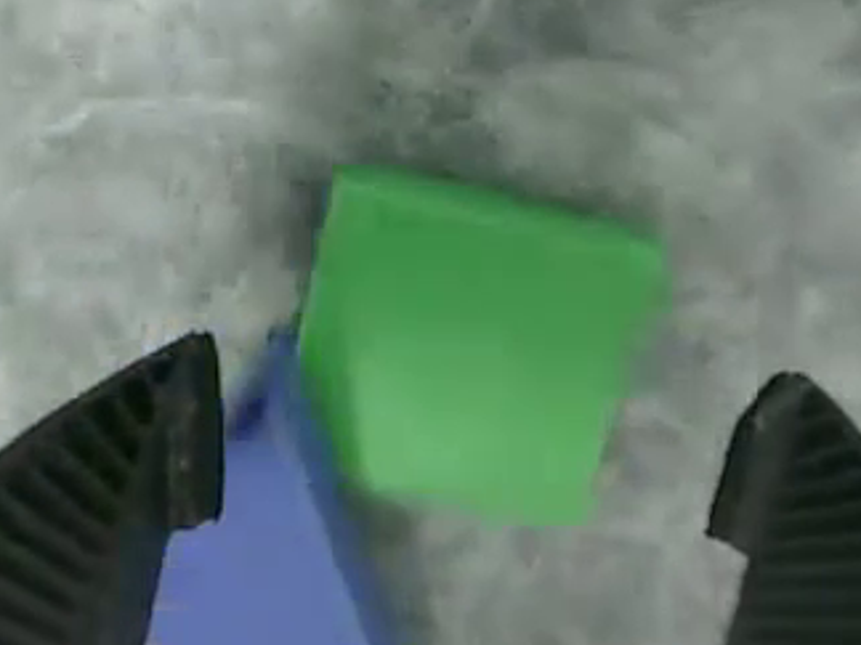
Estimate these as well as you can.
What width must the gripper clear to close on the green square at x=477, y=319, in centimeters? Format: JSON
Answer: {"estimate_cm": 3.6}
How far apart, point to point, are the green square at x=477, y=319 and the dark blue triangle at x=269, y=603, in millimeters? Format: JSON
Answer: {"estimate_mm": 41}
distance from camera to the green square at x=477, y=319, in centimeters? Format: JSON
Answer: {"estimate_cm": 13.1}
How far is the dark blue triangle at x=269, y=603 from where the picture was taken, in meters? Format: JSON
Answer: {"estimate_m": 0.137}
